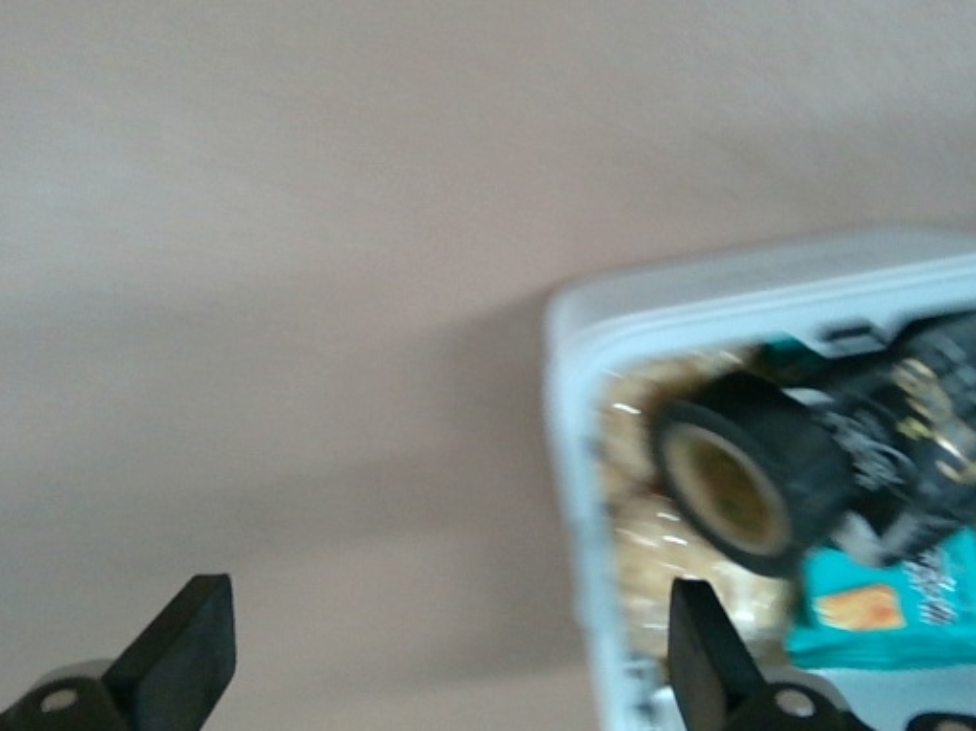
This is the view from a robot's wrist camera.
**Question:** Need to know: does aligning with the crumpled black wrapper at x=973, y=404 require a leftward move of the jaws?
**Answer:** no

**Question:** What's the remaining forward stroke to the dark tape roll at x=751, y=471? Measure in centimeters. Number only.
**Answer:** 3.7

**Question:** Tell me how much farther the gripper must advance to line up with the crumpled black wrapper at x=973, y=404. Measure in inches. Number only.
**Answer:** 1.1

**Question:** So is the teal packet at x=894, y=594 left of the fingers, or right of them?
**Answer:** right

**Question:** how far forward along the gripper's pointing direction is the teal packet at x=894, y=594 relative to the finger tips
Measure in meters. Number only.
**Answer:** 0.051

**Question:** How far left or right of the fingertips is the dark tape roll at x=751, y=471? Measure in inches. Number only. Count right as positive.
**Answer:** +3.1

